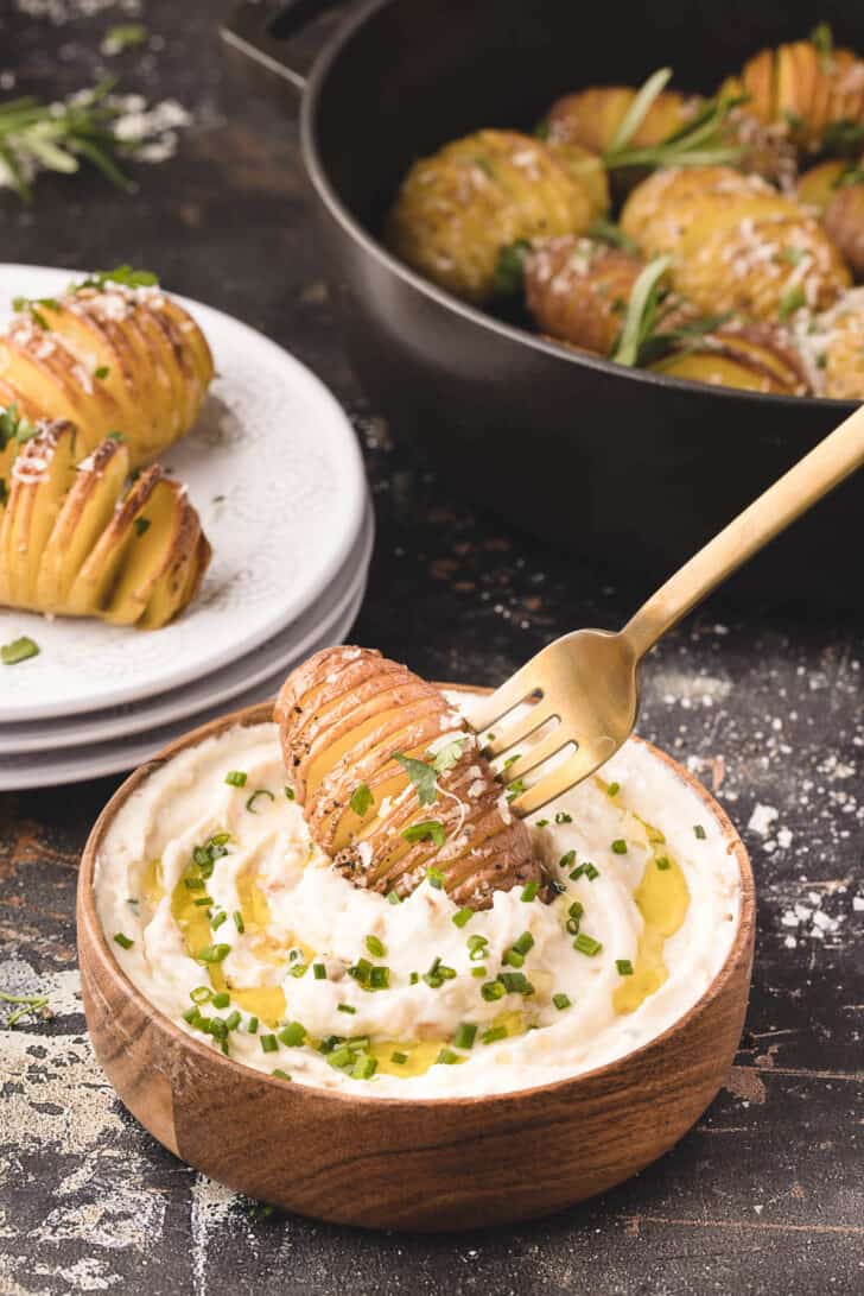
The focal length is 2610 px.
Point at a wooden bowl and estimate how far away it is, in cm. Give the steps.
Location: (405, 1135)
Edges: (103, 1067), (699, 1113)
Span in pixels = √((699 − 103)² + (1113 − 1067)²) = 598 px
Physical span ≈ 12.8 cm
Distance = focal length × physical span / span in pixels = 2610 × 12.8 / 598 = 55.9 cm
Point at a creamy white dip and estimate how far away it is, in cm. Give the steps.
Location: (344, 927)
Edges: (101, 916), (728, 948)
Span in pixels = √((728 − 101)² + (948 − 916)²) = 628 px
Physical span ≈ 14.2 cm
Distance = focal length × physical span / span in pixels = 2610 × 14.2 / 628 = 59.0 cm
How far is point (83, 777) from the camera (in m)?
0.68
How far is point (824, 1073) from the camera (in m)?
0.63
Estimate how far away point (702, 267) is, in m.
0.83
